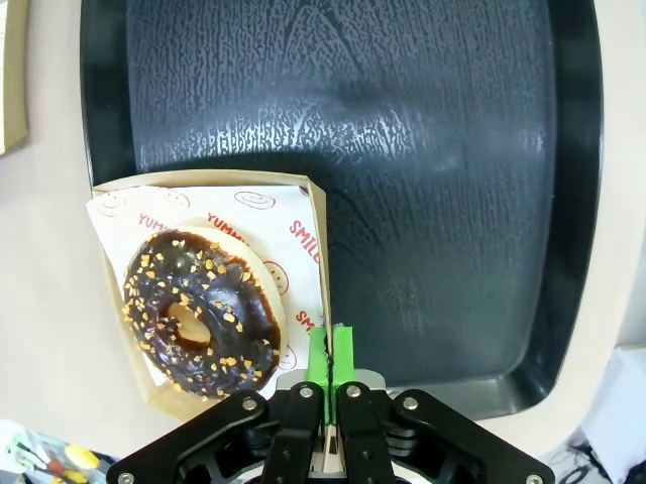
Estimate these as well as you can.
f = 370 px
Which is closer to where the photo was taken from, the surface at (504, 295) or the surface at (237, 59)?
The surface at (237, 59)

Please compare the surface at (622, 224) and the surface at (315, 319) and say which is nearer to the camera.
The surface at (315, 319)

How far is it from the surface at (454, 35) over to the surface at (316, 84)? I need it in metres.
0.080 m

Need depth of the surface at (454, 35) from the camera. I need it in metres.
0.164 m

